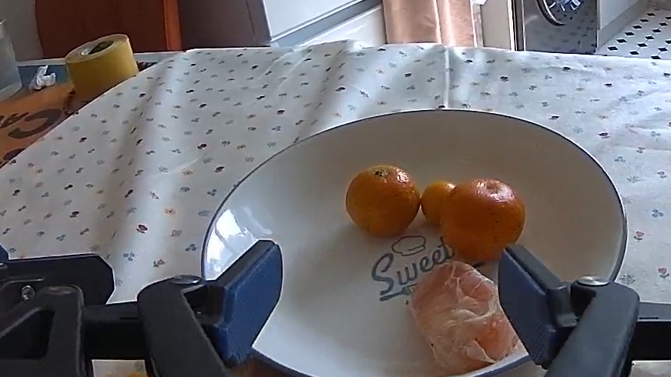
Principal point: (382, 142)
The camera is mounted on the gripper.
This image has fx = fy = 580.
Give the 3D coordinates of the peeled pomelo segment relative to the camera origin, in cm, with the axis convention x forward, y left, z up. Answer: [23.1, -2.8, -8.0]
